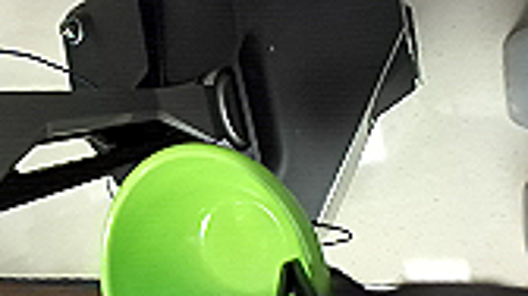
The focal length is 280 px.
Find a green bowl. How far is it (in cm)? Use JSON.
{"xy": [209, 228], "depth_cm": 18.0}
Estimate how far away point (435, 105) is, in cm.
62.4
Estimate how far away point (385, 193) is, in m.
0.690
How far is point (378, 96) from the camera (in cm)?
40.6
